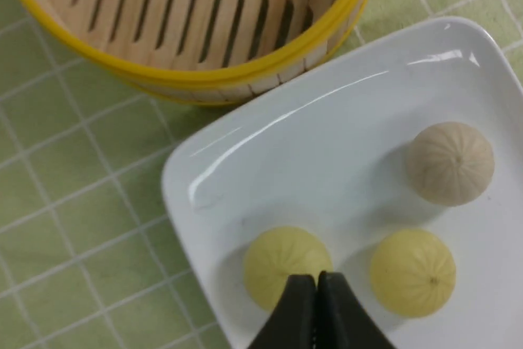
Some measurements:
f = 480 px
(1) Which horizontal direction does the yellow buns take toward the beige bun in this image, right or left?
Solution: right
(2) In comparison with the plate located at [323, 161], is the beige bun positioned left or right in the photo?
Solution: right
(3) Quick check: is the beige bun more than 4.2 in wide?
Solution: No
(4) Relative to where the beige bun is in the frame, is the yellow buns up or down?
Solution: down
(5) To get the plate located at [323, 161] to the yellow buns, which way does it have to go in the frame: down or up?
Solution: down
